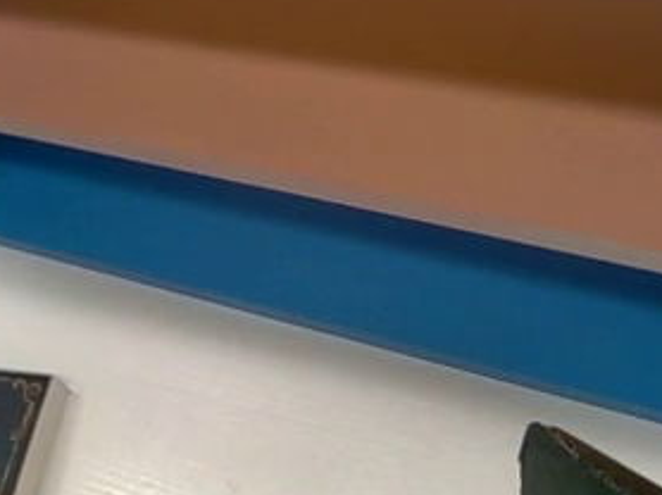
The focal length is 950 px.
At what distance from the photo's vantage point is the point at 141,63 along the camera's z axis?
39.4 centimetres

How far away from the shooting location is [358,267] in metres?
0.478

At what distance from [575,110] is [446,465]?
6.88 inches

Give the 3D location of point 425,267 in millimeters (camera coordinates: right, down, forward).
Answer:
(46, 11, 470)

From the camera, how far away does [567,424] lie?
0.425 metres

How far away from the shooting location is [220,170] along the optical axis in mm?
364

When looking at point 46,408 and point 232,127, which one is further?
point 46,408

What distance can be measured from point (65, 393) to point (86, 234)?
3.70 inches

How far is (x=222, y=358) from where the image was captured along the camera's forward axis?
477 mm

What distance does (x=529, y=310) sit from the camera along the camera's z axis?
1.465 feet

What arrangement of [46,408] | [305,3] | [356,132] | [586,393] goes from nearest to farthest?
[356,132] < [305,3] < [586,393] < [46,408]

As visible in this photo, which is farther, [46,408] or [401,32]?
[46,408]

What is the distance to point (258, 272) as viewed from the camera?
489 mm

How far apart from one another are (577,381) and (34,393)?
0.867 feet

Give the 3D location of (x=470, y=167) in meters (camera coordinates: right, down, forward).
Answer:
(0.048, -0.027, 0.335)

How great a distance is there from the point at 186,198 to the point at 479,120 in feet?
0.732

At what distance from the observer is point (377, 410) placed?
0.446m

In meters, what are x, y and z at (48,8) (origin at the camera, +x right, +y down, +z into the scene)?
(-0.126, -0.106, 0.423)

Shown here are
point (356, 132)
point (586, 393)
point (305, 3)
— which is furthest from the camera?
point (586, 393)

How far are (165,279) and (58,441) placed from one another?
10.1 cm

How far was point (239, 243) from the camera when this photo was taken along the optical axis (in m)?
0.500

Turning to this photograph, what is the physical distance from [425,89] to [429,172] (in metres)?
0.037
